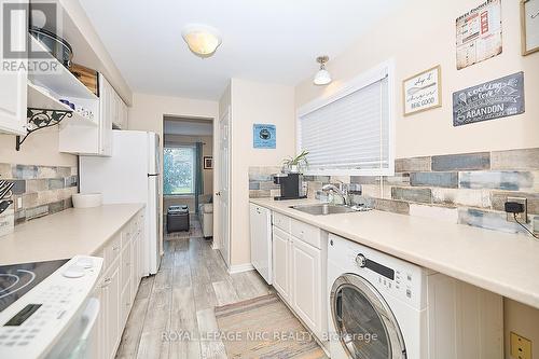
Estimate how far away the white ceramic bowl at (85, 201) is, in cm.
232.0
